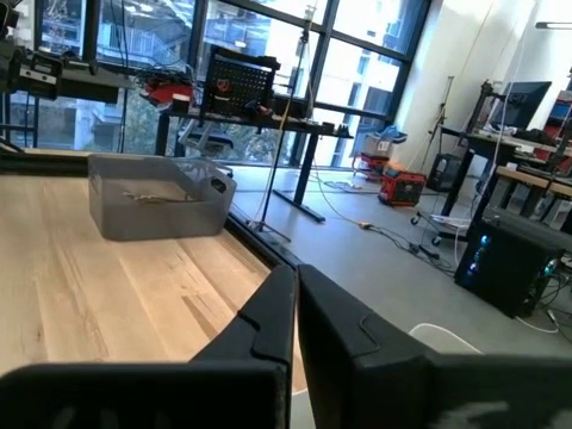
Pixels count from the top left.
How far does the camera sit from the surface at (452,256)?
Roughly 331.5 cm

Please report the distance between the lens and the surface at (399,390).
Roughly 4.5 cm

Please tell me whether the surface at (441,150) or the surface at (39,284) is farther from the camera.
The surface at (441,150)

